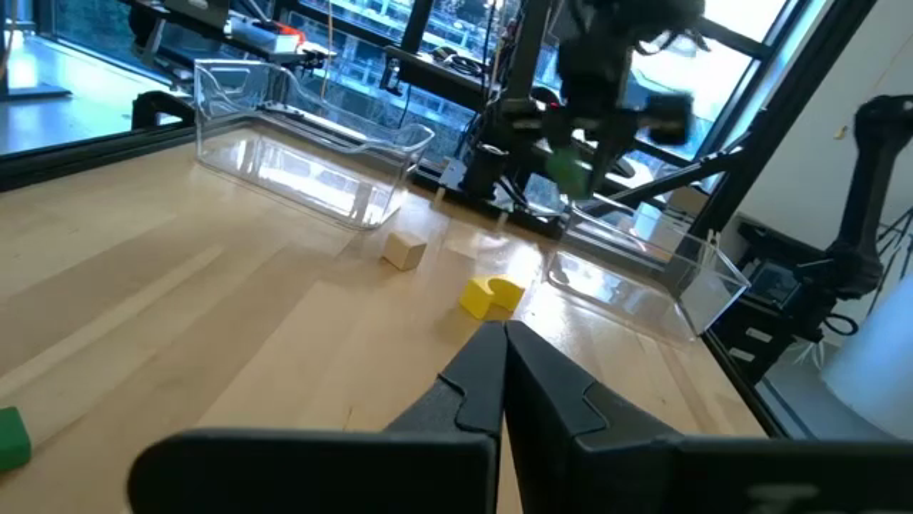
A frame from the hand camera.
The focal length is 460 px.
Question: What's the straight-line gap from fingertip to the yellow block near <495, 290>? Answer in cm.
Answer: 37.9 cm

Question: What offset, measured in the gripper's frame, separates the fingertips from the green block near <14, 436>? Answer in cm.
Answer: left: 20.7 cm, then down: 8.6 cm, then forward: 6.6 cm

Question: What's the left-right separation from the fingertips to the plain tan block near <404, 249>? Answer in cm.
Answer: left: 7.1 cm

Question: How much farther forward along the tool axis is the plain tan block near <404, 249> than the fingertips? Answer in cm.
Answer: 36.4 cm

